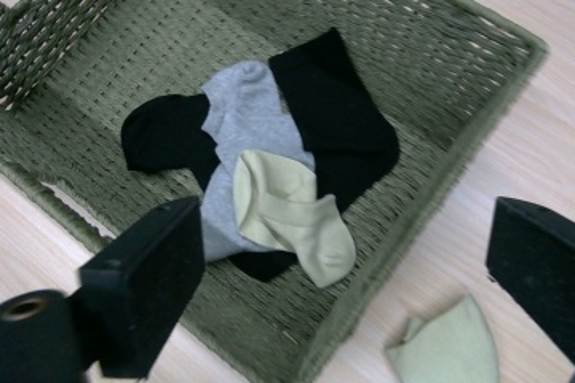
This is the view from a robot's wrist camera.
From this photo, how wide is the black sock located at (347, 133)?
It's about 73mm across.
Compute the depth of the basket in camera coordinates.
That's 265mm.
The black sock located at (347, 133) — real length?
Roughly 149mm at its longest.
